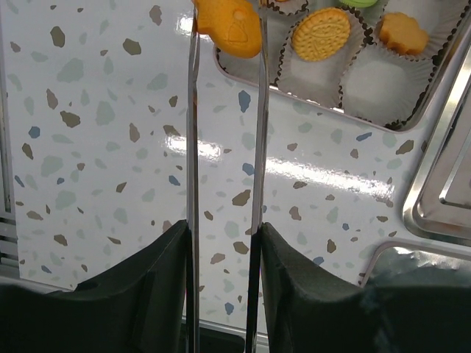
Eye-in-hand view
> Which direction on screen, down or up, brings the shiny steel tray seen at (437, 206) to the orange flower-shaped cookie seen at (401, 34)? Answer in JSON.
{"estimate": "up"}
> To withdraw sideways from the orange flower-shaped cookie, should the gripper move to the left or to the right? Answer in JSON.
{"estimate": "left"}
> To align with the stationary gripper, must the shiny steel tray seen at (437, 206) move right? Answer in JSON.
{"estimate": false}
